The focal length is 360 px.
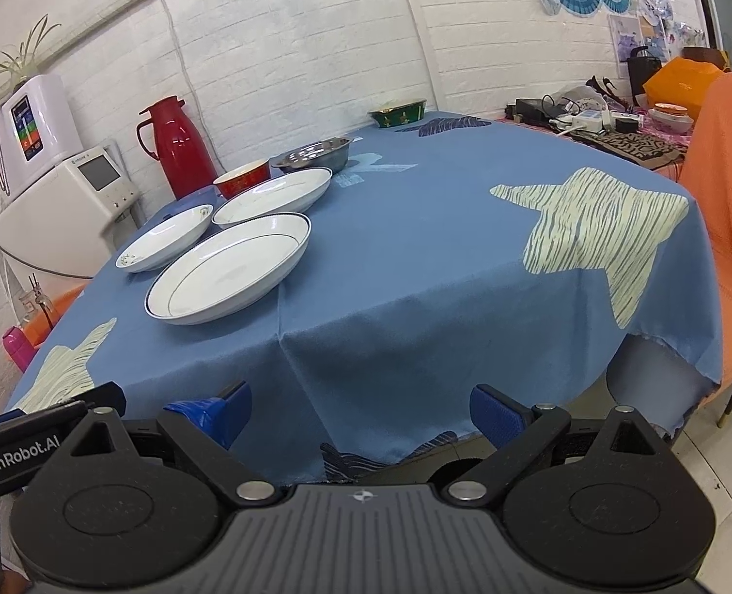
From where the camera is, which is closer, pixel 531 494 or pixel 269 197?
pixel 531 494

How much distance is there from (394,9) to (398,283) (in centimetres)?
99.0

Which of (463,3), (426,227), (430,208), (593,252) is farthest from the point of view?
(463,3)

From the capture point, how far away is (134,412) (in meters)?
0.243

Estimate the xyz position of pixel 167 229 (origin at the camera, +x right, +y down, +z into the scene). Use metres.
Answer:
(-0.339, -0.115, 0.544)

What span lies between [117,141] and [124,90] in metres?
0.163

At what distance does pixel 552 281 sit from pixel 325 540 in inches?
10.05

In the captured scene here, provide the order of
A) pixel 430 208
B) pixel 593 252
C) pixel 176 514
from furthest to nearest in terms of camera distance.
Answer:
pixel 430 208 → pixel 593 252 → pixel 176 514

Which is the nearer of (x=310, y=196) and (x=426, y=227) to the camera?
(x=426, y=227)

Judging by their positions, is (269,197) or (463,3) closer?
(269,197)

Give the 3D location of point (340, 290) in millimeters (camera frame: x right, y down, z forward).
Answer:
(-19, -5, 272)

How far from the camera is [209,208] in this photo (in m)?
0.525

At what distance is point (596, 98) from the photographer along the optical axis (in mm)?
842

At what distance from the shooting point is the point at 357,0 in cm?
77.1

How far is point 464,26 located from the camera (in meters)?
0.850

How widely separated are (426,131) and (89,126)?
1001mm

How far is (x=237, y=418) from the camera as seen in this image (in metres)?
0.115

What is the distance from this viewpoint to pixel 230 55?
0.796 m

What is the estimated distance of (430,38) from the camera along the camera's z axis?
864 mm

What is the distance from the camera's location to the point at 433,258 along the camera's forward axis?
0.274 metres

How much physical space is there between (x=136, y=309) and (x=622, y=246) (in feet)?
1.648

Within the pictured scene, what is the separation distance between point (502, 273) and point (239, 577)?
9.59 inches

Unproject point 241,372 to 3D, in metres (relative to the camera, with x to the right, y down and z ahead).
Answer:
(-0.089, 0.054, 0.245)
